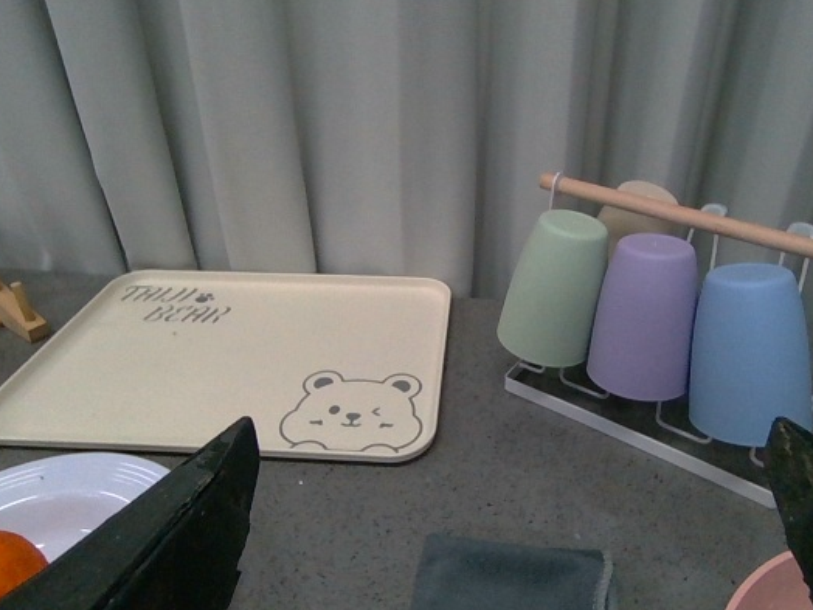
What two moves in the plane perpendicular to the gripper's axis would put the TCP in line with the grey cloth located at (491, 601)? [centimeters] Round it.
2 centimeters to the right / 27 centimeters down.
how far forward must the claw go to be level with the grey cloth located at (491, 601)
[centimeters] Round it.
Roughly 15 centimeters.
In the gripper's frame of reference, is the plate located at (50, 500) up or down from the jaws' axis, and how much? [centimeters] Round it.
26 centimeters down.
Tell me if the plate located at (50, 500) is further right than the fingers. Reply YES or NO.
NO.
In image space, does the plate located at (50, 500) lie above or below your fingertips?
Below.
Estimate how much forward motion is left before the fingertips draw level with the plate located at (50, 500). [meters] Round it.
Roughly 0.21 meters.
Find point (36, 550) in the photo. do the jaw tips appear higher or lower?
Higher.
